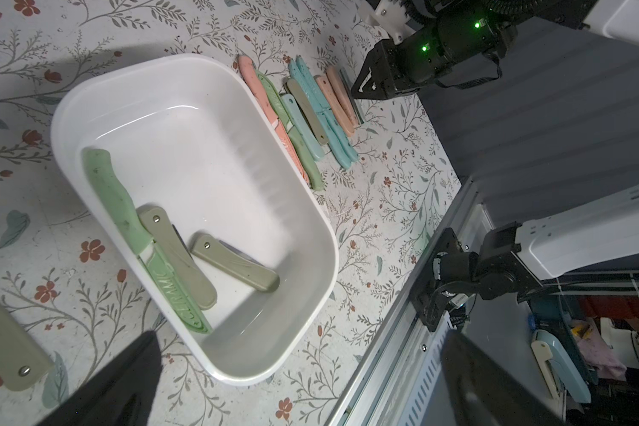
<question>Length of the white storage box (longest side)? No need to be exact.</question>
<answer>About 0.25 m.</answer>
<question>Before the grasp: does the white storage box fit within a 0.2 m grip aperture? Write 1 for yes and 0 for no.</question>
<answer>1</answer>
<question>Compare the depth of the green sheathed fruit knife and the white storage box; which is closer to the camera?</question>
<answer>The green sheathed fruit knife.</answer>
